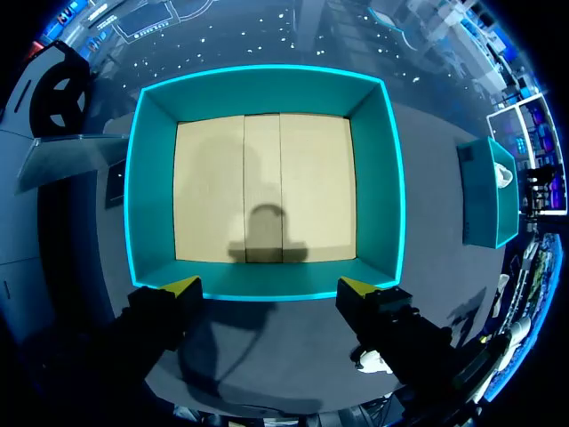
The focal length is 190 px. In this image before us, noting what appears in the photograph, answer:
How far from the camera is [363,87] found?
0.730 ft

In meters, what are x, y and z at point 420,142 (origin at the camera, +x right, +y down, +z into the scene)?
(0.355, -0.175, 0.348)

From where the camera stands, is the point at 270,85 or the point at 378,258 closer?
the point at 270,85

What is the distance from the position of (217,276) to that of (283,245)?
131mm

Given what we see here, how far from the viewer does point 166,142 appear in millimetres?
291

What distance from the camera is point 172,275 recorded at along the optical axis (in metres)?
0.243

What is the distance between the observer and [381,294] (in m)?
0.070

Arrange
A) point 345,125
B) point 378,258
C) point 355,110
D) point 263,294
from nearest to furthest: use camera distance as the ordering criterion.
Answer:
point 263,294
point 378,258
point 355,110
point 345,125

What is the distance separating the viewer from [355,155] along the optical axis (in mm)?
334

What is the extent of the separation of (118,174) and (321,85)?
464 mm

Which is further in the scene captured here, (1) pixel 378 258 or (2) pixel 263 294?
(1) pixel 378 258

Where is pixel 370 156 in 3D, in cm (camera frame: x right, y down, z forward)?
(15.3, -9.4, 27.5)

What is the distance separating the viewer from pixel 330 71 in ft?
0.656

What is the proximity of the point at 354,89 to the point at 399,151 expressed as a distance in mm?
123

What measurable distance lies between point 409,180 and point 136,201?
1.713 ft

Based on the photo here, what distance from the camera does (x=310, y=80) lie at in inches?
8.76

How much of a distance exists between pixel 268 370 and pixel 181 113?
1.966 feet

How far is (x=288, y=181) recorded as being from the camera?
1.098ft

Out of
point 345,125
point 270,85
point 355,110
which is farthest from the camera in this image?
point 345,125

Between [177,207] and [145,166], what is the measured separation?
115 mm

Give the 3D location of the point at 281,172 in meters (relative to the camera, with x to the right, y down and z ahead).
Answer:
(0.006, -0.073, 0.334)

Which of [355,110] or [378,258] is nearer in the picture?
[378,258]

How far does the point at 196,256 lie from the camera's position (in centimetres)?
33.3
